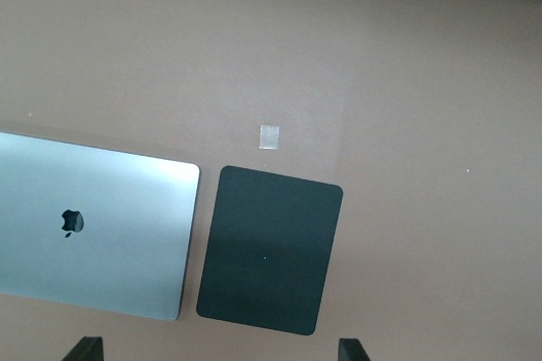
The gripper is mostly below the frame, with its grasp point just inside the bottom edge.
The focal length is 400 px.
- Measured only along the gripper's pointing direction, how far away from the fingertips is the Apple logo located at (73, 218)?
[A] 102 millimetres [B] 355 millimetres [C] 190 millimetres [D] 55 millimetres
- [B]
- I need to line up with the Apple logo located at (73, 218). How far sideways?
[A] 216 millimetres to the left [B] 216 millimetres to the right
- [A]
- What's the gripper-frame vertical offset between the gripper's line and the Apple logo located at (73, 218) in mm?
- 3 millimetres up
